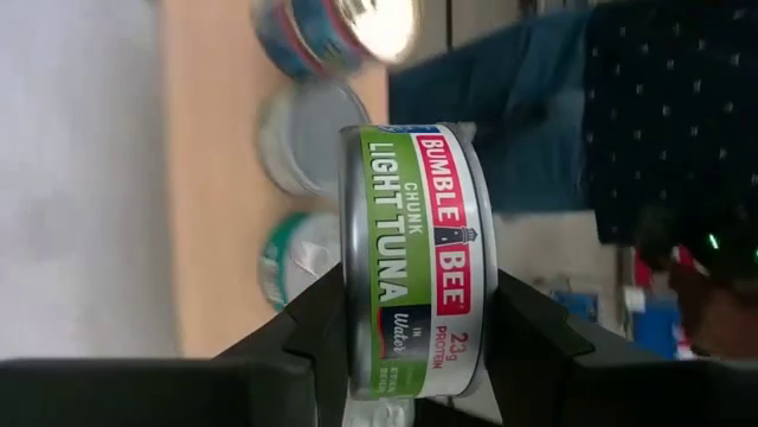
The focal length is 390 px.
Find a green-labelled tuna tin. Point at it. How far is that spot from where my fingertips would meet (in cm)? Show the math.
Where the fingertips would meet: at (417, 284), depth: about 11.0 cm
Green-labelled tuna tin: at (411, 254), depth: about 8.3 cm
Forward = object depth - fingertip depth = 8.3 - 11.0 = -2.7 cm
Right of the fingertips: about -0.4 cm
Down from the fingertips: about -1.1 cm
Straight-line distance = sqrt(forward^2 + right^2 + down^2) = sqrt((-2.7)^2 + (-0.4)^2 + (-1.1)^2) = 2.9 cm
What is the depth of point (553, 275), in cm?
308.5
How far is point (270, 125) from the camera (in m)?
0.25
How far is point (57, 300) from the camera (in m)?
0.30
